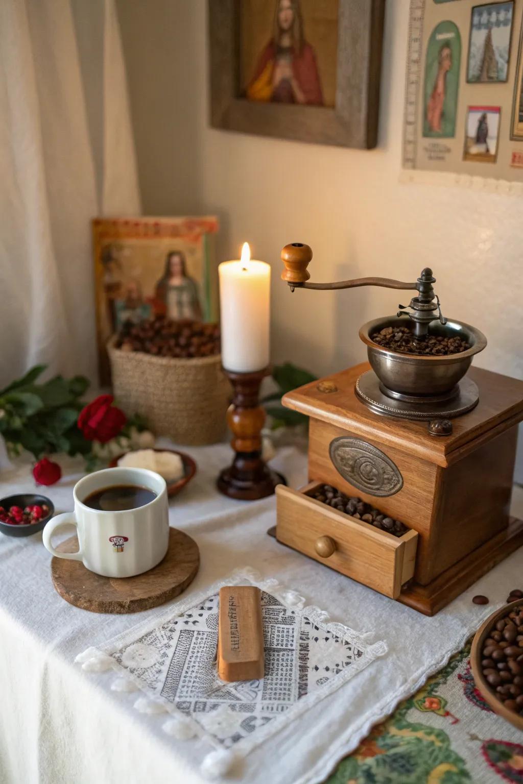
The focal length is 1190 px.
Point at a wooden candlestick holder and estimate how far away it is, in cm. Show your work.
Position in the image: (247, 441)
Edge pixels: (244, 374), (249, 499)
Span in pixels = sqrt((249 - 244)**2 + (499 - 374)**2) = 125 px
True span ~ 13.9 cm
Distance = focal length * true span / span in pixels = 1190 * 13.9 / 125 = 132.3 cm
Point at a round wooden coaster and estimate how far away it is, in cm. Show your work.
Position in the image: (126, 586)
Edge pixels: (55, 588), (197, 569)
Span in pixels = sqrt((197 - 55)**2 + (588 - 569)**2) = 143 px
True span ~ 13.5 cm
Distance = focal length * true span / span in pixels = 1190 * 13.5 / 143 = 112.3 cm
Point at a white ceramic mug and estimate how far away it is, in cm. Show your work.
Position in the image: (117, 528)
Edge pixels: (51, 553), (167, 504)
Span in pixels = sqrt((167 - 51)**2 + (553 - 504)**2) = 126 px
True span ~ 11.9 cm
Distance = focal length * true span / span in pixels = 1190 * 11.9 / 126 = 112.4 cm
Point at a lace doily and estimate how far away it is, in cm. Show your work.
Position in the image: (217, 702)
Edge pixels: (86, 668), (384, 652)
Span in pixels = sqrt((384 - 86)**2 + (668 - 652)**2) = 298 px
True span ~ 26.3 cm
Distance = focal length * true span / span in pixels = 1190 * 26.3 / 298 = 105.0 cm
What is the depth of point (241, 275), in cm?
125.2
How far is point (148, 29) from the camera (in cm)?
156.0
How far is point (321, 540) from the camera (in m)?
1.151
